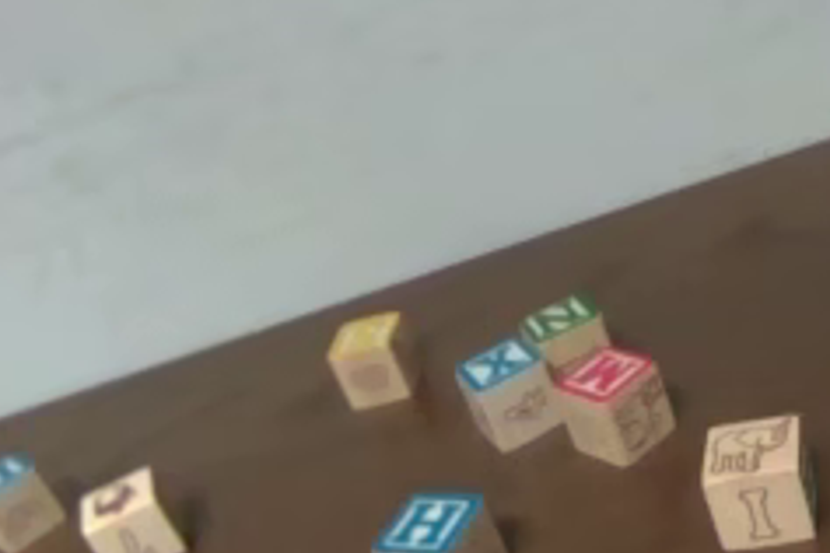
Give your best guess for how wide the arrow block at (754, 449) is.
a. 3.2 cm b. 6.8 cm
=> a. 3.2 cm
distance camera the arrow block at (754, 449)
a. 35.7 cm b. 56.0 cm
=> a. 35.7 cm
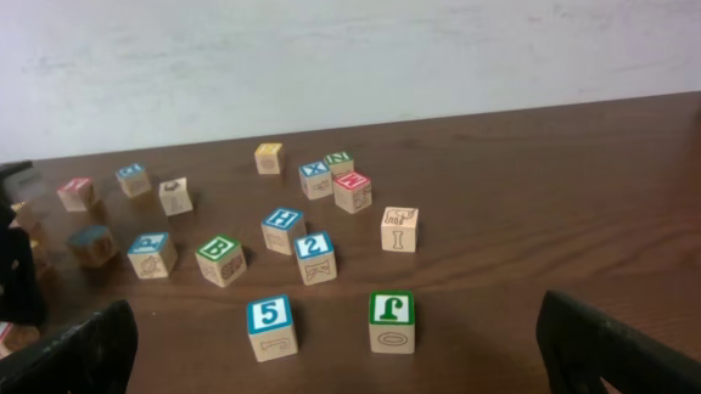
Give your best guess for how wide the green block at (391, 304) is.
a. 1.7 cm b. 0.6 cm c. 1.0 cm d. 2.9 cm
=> d. 2.9 cm
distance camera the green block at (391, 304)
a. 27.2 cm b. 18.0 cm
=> a. 27.2 cm
